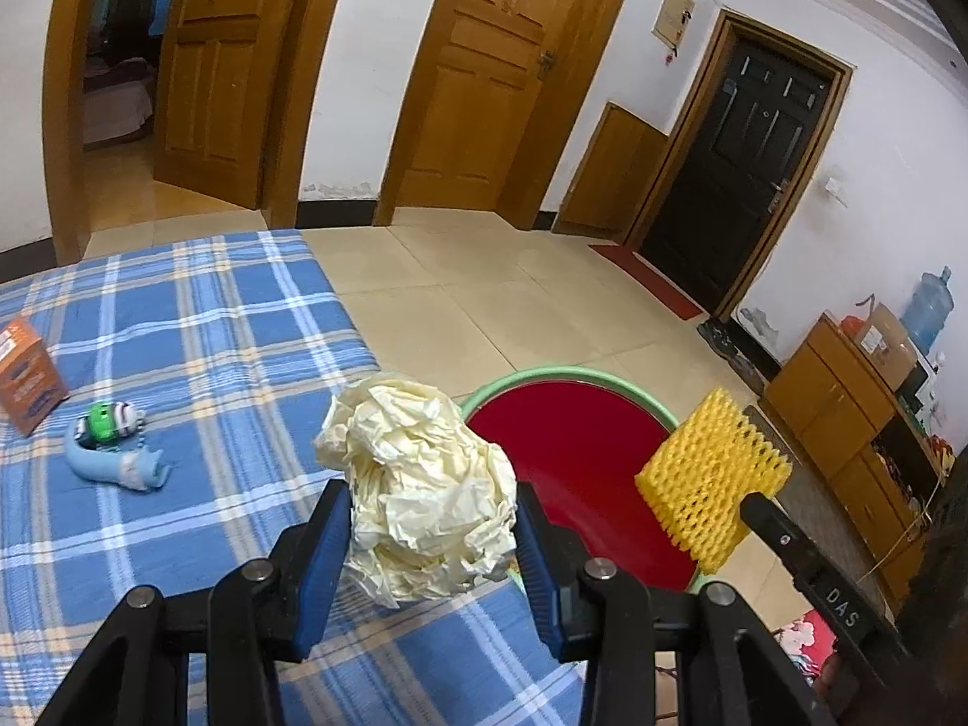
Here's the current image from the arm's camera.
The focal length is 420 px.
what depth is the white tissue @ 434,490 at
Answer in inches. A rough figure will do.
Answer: 4 in
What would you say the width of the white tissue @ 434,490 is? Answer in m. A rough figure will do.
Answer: 0.04 m
